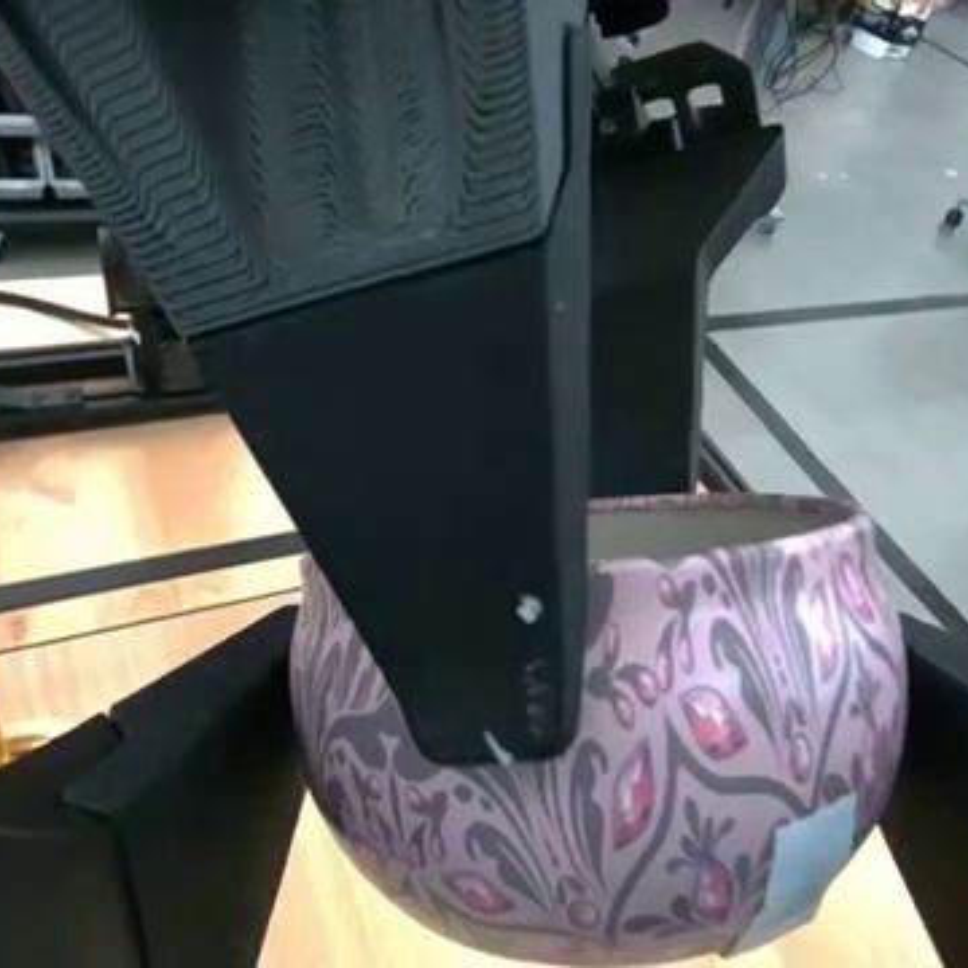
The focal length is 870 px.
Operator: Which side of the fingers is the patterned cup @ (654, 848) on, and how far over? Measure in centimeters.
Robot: Roughly 0.3 centimetres to the right.
